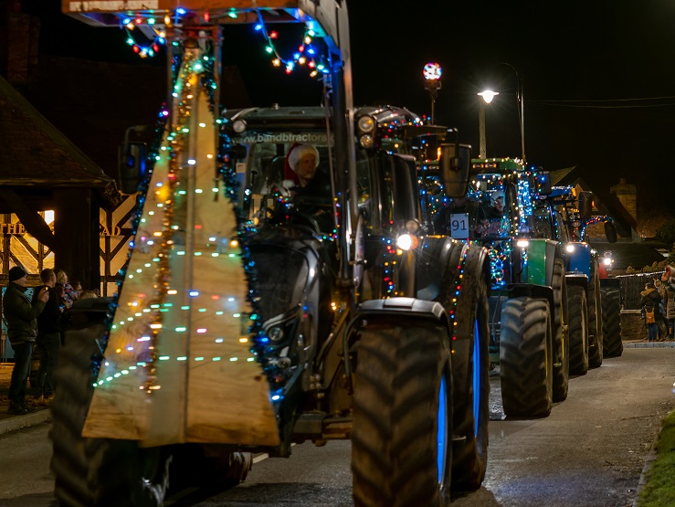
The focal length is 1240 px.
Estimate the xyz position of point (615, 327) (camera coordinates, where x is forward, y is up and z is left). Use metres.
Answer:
(25.29, -1.50, -5.63)

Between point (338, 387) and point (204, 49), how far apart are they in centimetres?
265

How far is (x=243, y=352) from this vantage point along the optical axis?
7774mm

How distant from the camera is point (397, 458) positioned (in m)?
8.01

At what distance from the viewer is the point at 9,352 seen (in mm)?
27953

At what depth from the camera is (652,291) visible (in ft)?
107

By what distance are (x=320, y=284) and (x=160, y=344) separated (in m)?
1.55

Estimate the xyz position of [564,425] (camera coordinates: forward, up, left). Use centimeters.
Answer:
(1418, -196, -259)

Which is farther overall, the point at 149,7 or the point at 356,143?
the point at 356,143

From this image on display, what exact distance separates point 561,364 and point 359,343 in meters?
8.93

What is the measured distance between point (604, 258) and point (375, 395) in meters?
20.5

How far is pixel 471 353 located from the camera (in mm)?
10017

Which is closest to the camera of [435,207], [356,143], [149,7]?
[149,7]

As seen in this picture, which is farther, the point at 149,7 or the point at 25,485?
the point at 25,485

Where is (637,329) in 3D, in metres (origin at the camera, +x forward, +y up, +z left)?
(36.25, -2.21, -8.71)

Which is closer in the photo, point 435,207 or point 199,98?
point 199,98

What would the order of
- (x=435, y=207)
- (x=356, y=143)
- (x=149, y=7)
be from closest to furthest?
(x=149, y=7), (x=356, y=143), (x=435, y=207)

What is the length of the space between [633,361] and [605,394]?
6.61 metres

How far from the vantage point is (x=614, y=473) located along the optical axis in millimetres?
10831

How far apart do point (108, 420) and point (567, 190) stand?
13.8 m

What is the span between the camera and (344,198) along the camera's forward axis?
9.00 m

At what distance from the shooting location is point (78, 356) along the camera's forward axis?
8.50m

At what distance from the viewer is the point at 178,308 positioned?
783cm
